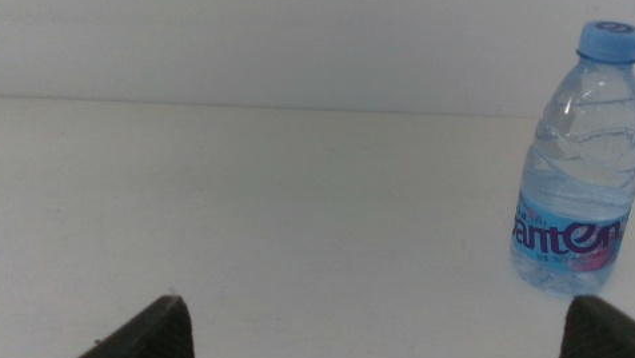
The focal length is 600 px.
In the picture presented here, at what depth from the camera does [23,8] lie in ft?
2.028

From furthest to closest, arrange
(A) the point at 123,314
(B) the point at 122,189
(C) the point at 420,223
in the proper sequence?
(B) the point at 122,189
(C) the point at 420,223
(A) the point at 123,314

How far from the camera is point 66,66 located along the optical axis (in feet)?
2.113

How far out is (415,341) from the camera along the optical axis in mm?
342

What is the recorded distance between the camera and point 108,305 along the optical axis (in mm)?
368

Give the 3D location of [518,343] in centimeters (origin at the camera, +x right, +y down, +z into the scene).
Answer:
(11.4, 9.4, 33.9)

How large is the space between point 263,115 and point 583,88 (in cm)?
35.8

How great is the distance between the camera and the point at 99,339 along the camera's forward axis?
0.343 meters

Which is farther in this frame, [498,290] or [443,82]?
[443,82]

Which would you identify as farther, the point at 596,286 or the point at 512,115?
the point at 512,115

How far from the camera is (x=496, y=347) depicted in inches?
13.28

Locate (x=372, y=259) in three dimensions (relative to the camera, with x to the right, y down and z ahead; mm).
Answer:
(38, 55, 409)

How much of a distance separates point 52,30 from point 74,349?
402 millimetres

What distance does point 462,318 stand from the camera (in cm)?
35.9

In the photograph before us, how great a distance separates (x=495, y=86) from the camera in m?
0.619

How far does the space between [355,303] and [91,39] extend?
0.423 metres

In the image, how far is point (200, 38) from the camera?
2.024ft

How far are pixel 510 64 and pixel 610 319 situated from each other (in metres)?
0.545

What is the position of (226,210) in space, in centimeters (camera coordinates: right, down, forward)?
(-7.0, 2.4, 46.4)

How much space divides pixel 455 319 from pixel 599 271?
97mm

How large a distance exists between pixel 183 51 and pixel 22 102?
0.183 m

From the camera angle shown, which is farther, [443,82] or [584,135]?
[443,82]

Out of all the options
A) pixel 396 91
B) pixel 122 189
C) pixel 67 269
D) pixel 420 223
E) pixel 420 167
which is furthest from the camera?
pixel 396 91
